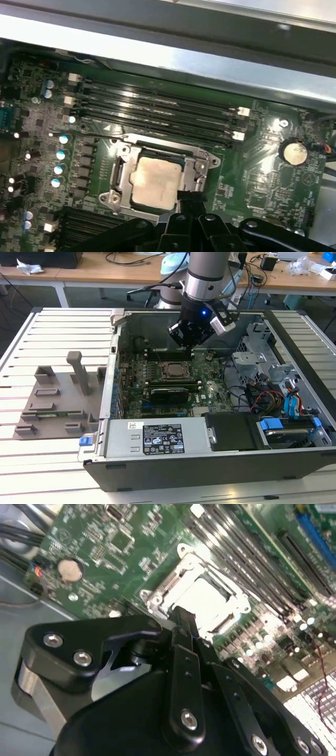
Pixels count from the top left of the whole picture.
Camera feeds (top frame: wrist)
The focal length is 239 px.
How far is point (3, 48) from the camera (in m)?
0.18
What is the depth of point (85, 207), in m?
0.23
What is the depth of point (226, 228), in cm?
10.6
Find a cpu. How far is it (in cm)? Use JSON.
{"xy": [156, 182], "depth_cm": 21.5}
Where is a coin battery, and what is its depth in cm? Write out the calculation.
Position in the image: (294, 153)
Endpoints: (286, 163), (300, 140)
Apparent size = √((300 − 286)² + (163 − 140)²) = 27 px
Real size ≈ 2.3 cm
Depth = focal length × real size ÷ apparent size = 239 × 2.3 ÷ 27 = 20.4 cm
